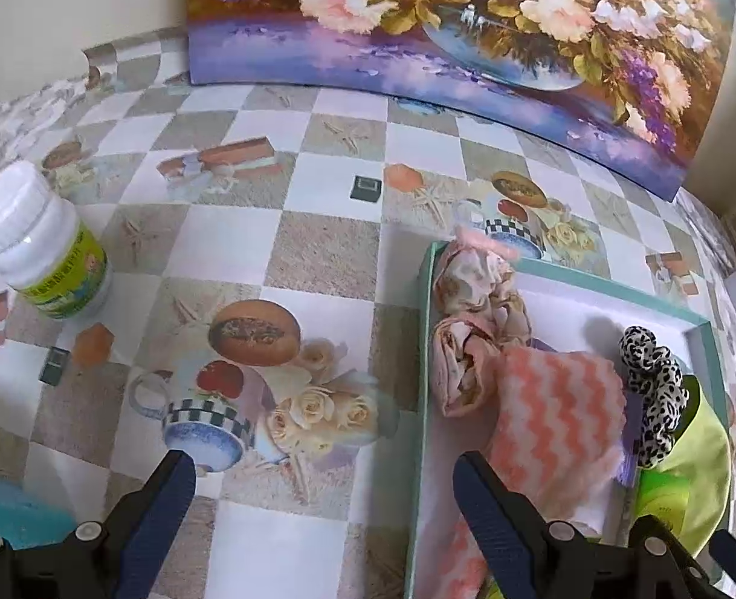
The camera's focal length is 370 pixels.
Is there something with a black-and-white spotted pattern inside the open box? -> Yes, a scrunched fabric item.
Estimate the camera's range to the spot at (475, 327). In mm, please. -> Roughly 188 millimeters
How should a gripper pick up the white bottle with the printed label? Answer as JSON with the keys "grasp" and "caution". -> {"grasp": "close the fingers around the sides of the body and lift it upright", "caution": "use moderate force so it is not squeezed or tipped over"}
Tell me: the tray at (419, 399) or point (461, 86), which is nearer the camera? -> The tray at (419, 399)
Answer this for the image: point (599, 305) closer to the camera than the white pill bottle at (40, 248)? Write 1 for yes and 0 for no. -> 0
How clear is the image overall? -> The scene is lit well enough to make out the main objects, but fine details look soft.
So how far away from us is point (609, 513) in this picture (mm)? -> Roughly 173 millimeters
